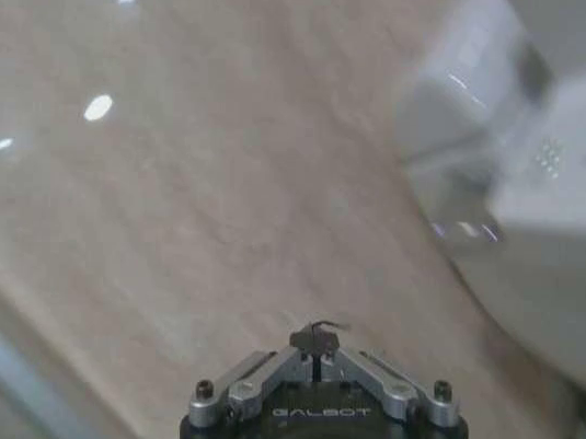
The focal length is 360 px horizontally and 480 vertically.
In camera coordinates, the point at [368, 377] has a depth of five inches.
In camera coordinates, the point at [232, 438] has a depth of four inches.
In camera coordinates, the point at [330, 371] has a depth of six inches.
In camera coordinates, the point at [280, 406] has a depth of five inches.
